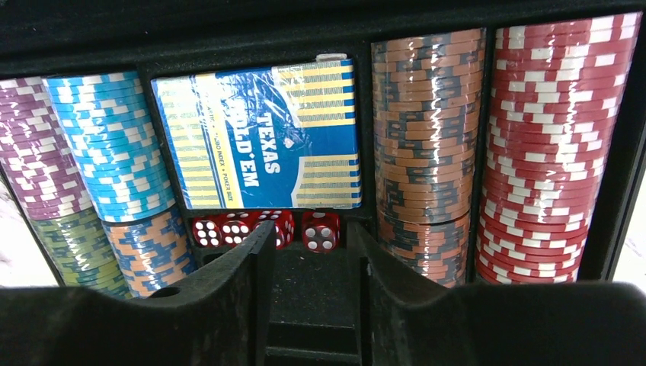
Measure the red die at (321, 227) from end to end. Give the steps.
Real span ≈ 2.0 cm
Endpoints: (321, 213), (321, 252)
Apparent span = 252 - 213 = 39 px
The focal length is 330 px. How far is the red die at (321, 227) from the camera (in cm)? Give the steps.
Depth = focal length × real span / apparent span = 330 × 2.0 / 39 = 16.9 cm
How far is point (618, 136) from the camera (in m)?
0.117
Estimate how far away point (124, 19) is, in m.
0.123
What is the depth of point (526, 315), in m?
0.032
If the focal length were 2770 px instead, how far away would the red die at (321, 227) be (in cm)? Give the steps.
Depth = focal length × real span / apparent span = 2770 × 2.0 / 39 = 142.1 cm
